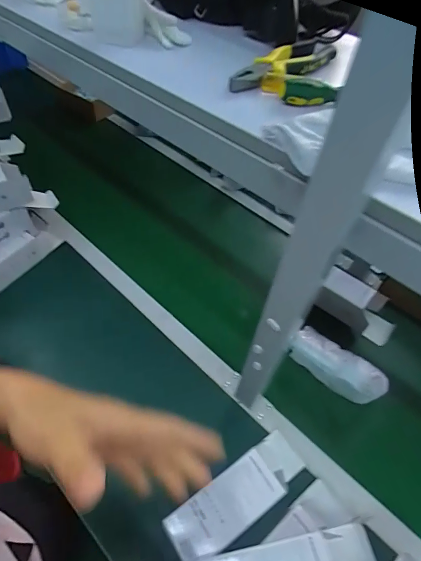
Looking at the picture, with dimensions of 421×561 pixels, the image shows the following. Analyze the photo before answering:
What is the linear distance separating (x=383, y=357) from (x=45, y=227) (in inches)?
32.82

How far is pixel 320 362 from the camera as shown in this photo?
637 millimetres

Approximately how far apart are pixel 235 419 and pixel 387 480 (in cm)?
39.8

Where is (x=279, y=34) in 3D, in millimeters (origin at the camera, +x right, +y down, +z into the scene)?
(96, -341, 470)

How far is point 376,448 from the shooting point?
2.494 ft

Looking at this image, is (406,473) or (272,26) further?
(406,473)

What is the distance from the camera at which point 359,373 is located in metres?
0.613

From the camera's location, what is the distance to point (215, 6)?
0.570m

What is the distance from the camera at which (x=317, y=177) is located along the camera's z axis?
0.263 metres

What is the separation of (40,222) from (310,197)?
29.55 inches

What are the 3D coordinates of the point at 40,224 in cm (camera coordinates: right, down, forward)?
(-41.6, -13.7, 83.2)

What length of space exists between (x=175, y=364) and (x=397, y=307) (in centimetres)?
51.3

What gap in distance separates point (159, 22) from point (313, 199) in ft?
1.091

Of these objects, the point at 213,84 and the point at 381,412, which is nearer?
the point at 213,84

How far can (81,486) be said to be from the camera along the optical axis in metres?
0.193

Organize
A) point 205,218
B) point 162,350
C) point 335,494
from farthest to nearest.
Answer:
point 205,218
point 162,350
point 335,494

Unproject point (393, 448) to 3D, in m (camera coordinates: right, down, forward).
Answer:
(0.402, 0.369, 0.745)

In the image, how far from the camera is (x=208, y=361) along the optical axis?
693mm

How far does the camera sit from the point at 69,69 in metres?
0.462

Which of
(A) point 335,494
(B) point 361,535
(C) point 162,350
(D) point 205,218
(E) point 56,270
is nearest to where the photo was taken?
(B) point 361,535

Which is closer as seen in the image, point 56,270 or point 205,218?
point 56,270

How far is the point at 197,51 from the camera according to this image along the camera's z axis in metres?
0.474

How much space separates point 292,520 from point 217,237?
69.5cm
